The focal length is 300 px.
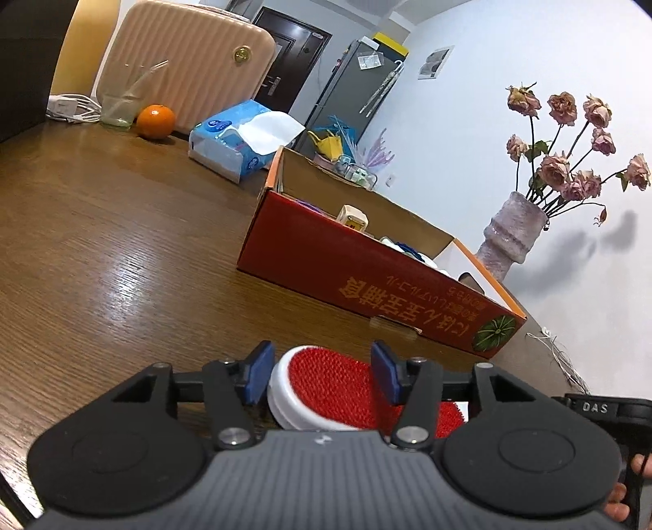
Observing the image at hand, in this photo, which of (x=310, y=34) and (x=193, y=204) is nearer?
(x=193, y=204)

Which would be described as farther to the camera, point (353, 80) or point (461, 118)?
point (353, 80)

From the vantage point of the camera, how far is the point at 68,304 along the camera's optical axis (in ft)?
0.41

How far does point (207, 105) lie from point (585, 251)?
97.6 cm

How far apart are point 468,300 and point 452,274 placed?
201 mm

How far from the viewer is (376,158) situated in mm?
2336

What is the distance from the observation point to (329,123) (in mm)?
2765

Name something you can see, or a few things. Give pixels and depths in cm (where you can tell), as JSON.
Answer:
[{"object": "tissue pack", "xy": [241, 143], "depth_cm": 35.8}, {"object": "glass", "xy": [118, 110]}, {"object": "red cardboard box", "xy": [367, 277], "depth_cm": 25.1}]

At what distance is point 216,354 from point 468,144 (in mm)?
1547

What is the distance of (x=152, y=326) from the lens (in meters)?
0.15

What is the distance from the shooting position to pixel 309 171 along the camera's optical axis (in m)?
0.42

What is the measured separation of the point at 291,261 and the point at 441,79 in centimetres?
219.8

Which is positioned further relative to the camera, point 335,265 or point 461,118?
point 461,118

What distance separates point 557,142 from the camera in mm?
778

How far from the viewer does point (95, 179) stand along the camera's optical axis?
0.23 metres

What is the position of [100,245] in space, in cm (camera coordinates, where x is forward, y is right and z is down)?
(17.5, -16.2, -1.9)

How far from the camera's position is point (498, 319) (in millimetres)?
298

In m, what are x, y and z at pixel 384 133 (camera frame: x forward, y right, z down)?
(2.382, 0.512, -1.176)
